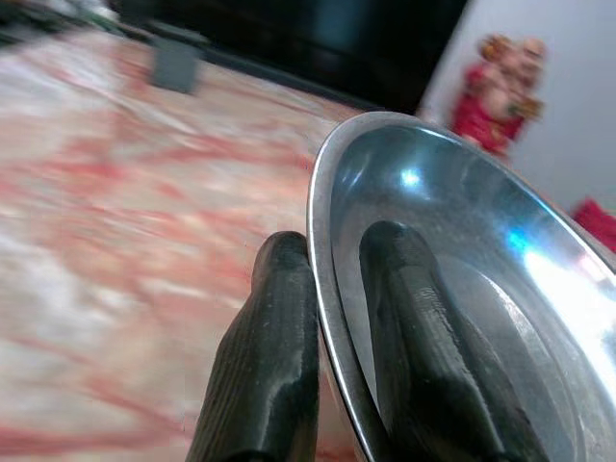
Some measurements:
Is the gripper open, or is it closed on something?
Closed on a rim
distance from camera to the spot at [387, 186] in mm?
172 millimeters
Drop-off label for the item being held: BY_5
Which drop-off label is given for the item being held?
The drop-off label given is BY_5.
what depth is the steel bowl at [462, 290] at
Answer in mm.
176 millimeters
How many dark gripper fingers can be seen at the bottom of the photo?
Two fingers
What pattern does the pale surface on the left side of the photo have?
It has a marbled pattern of reddish streaks on a pale background.
